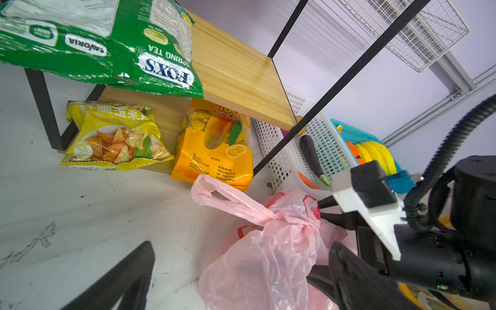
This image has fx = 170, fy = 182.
The sideways and vertical offset from the gripper's axis to the green packet seen at (119,43) is 8.9 centimetres to the left and 9.7 centimetres up.
For the fingertips to be even with the green packet seen at (119,43), the arm must advance 8.8 centimetres.
From the hand's current position, the yellow chip packet seen at (116,142) is to the left.
The approach-axis offset between the TCP and the yellow chip packet seen at (116,142) is 15.4 centimetres.
